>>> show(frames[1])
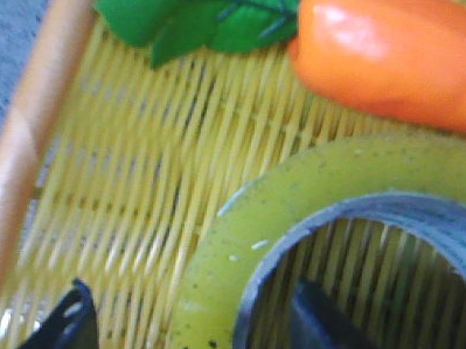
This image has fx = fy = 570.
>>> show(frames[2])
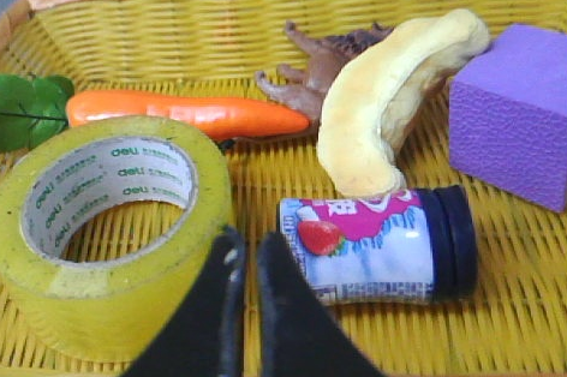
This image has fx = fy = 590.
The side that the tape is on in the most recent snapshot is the left.
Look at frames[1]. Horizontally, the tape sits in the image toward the right.
